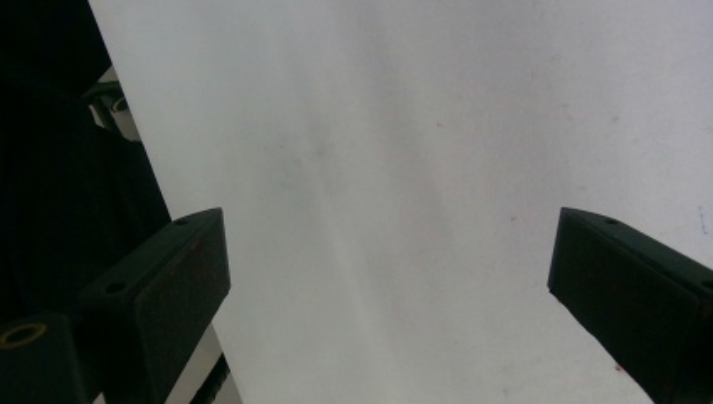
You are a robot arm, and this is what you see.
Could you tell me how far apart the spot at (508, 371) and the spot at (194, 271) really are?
177 millimetres

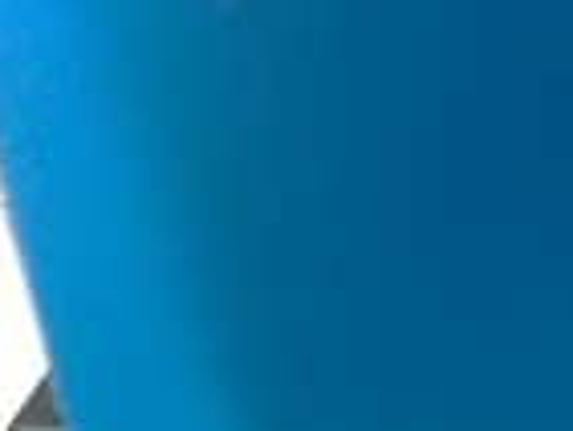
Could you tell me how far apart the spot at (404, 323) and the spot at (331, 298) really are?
4 millimetres

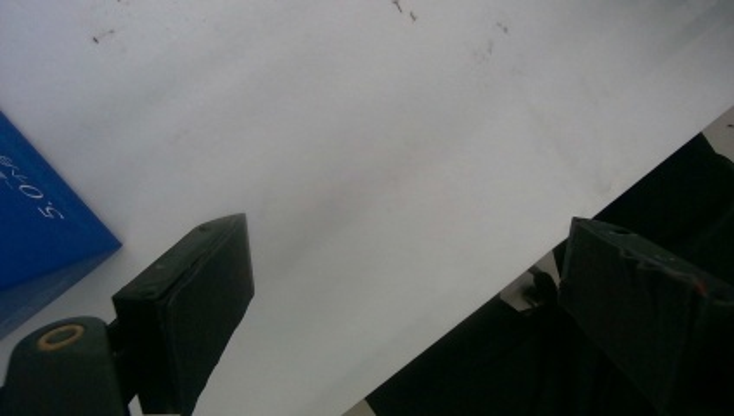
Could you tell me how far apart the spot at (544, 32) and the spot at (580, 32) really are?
24 millimetres

